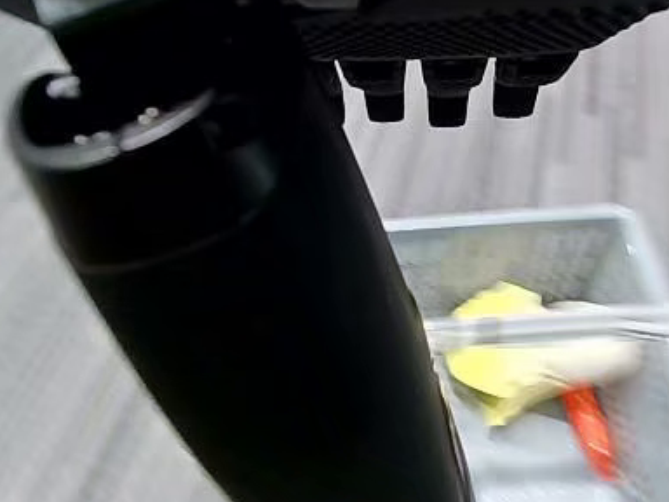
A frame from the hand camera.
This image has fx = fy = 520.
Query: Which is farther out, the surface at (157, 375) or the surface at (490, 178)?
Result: The surface at (490, 178)
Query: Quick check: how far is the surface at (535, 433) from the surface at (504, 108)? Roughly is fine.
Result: Approximately 19 inches
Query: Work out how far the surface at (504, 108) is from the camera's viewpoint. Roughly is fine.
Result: Approximately 6 inches
